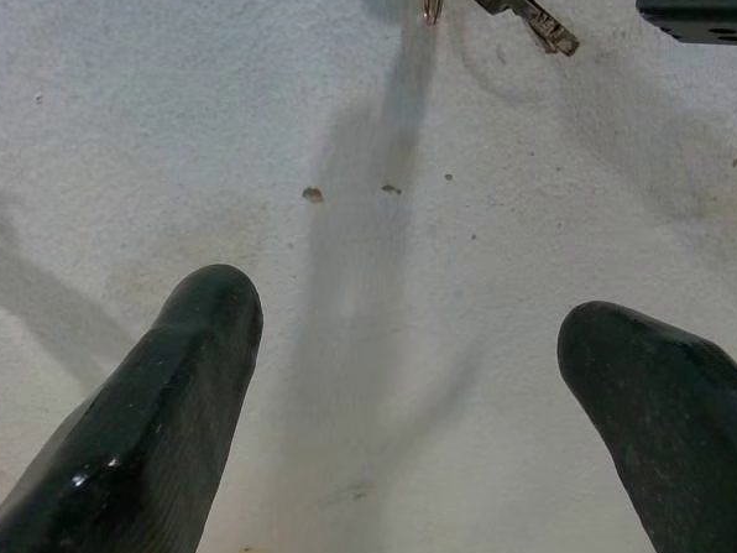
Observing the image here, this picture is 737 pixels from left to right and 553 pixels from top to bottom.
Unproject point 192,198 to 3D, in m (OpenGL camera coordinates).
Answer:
(-0.074, 0.033, -0.210)

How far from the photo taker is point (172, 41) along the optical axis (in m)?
0.184

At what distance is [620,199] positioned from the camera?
24.3cm

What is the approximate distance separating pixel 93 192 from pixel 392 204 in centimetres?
12.4

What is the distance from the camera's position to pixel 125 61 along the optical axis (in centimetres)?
18.4

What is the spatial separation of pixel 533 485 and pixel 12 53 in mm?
352

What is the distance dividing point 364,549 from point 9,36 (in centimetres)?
32.5

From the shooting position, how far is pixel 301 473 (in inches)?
11.22

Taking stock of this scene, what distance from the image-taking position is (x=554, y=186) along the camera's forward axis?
0.768ft

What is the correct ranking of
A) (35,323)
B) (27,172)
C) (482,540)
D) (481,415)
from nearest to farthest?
1. (27,172)
2. (35,323)
3. (481,415)
4. (482,540)

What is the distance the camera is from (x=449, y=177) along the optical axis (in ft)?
0.737

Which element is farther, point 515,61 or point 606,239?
point 606,239

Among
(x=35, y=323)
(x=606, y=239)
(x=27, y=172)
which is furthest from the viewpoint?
(x=606, y=239)

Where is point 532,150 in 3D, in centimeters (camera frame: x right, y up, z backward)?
(7.4, 5.7, -22.5)

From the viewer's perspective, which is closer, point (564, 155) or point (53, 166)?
point (53, 166)

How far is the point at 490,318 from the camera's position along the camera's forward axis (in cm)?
26.2

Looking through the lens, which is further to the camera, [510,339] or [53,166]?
[510,339]

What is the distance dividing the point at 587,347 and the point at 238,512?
0.259 metres

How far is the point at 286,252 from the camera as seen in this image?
22.8 centimetres

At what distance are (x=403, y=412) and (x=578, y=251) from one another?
0.128 meters

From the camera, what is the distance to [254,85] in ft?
0.641

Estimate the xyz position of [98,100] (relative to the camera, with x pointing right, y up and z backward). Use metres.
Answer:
(-0.102, 0.066, -0.188)

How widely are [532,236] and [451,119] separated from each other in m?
0.072
